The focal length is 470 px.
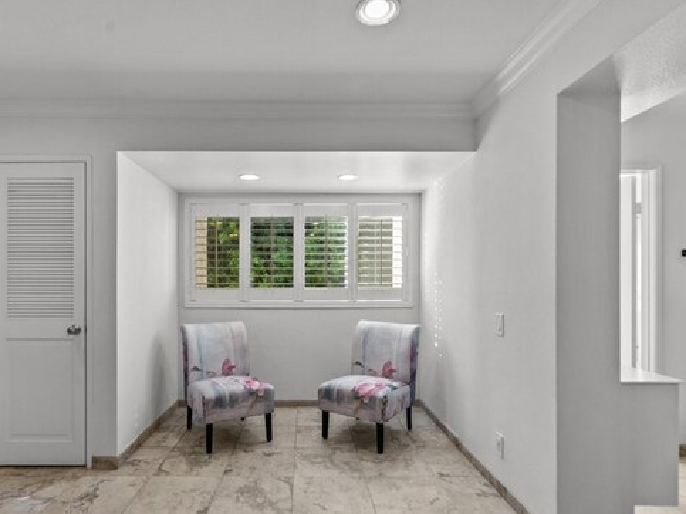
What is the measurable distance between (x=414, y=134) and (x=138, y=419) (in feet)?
9.39

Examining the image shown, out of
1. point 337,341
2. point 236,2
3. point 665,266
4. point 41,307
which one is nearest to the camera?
point 236,2

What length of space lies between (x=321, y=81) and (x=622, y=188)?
2442mm

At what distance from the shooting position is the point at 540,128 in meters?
2.36

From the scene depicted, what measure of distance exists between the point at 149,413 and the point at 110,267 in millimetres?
1359

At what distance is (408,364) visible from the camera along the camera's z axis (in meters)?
3.87

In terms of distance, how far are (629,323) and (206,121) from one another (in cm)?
331

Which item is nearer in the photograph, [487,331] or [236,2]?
[236,2]

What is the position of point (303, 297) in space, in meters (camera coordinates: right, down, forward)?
(-0.41, 0.41, 4.61)

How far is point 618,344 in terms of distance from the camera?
2.20 meters

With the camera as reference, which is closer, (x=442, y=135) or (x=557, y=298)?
(x=557, y=298)

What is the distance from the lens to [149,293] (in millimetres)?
3644

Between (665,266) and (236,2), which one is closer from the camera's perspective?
(236,2)

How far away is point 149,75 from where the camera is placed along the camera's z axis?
2.59 metres

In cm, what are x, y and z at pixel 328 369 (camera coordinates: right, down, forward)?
(-15, 112, 459)

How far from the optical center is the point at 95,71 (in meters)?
2.52

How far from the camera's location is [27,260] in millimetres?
2937

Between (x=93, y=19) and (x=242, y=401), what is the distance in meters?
2.59

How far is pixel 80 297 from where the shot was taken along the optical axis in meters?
2.95

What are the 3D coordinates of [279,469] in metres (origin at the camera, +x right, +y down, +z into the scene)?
(-0.42, 1.40, 3.00)

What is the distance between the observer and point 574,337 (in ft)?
7.16

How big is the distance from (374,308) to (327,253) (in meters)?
0.72

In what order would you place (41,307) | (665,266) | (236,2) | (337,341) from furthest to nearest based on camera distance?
(337,341) > (665,266) > (41,307) > (236,2)
